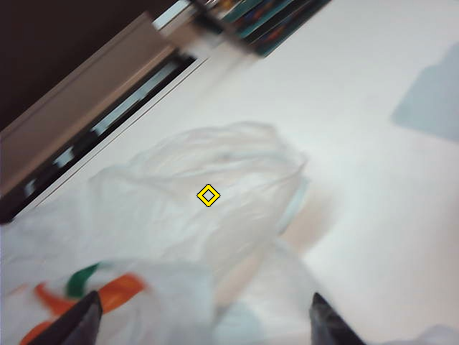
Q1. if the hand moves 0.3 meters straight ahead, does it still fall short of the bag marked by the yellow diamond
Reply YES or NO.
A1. NO

